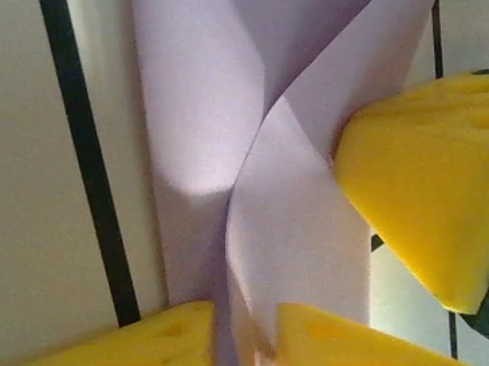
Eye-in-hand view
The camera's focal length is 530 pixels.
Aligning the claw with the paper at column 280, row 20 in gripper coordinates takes 0.7 cm right and 4.7 cm up.
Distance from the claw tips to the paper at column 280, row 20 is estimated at 5.7 cm.
